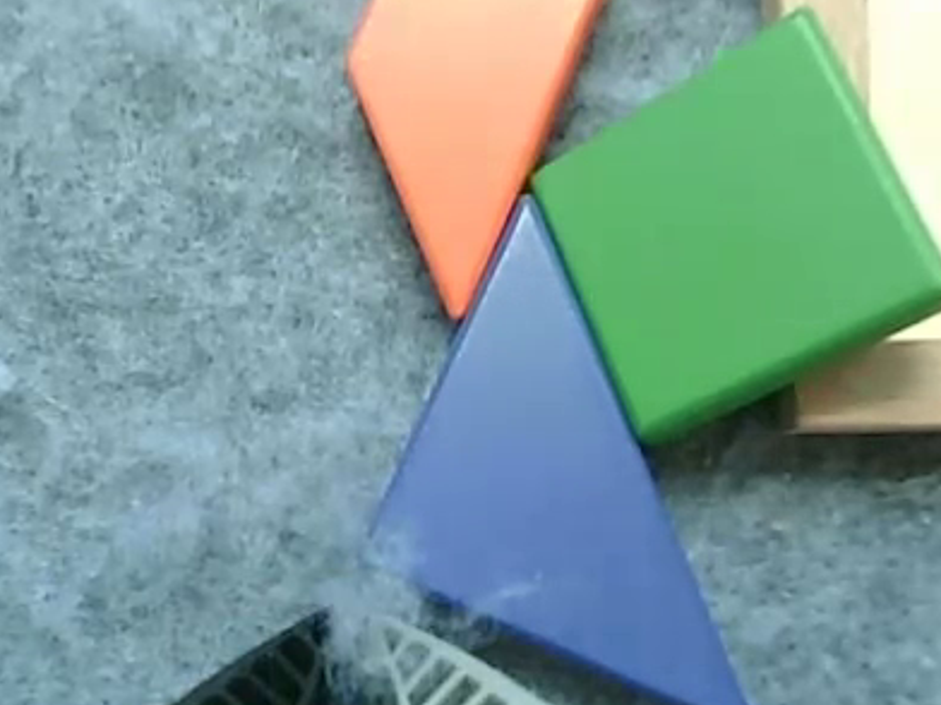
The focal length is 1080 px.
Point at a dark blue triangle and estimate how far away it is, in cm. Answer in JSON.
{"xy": [550, 497], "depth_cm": 12.0}
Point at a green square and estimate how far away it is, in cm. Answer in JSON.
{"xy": [742, 221], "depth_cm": 11.6}
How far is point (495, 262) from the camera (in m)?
0.124
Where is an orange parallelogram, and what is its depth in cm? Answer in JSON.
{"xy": [483, 53], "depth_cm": 12.6}
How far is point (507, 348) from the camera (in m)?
0.122
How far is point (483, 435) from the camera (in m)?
0.121
